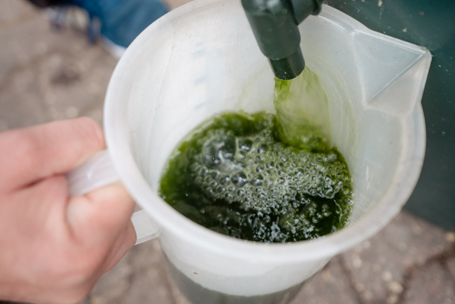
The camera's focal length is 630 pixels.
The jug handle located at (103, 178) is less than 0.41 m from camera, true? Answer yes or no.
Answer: Yes.
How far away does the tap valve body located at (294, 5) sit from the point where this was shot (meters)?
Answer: 0.291 m.
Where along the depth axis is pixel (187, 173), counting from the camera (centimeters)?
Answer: 41.5 cm.
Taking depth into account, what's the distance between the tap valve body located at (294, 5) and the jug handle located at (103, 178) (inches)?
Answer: 4.9 in.
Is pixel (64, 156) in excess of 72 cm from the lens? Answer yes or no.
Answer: No.
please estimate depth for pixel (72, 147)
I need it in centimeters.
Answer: 31.5 cm.
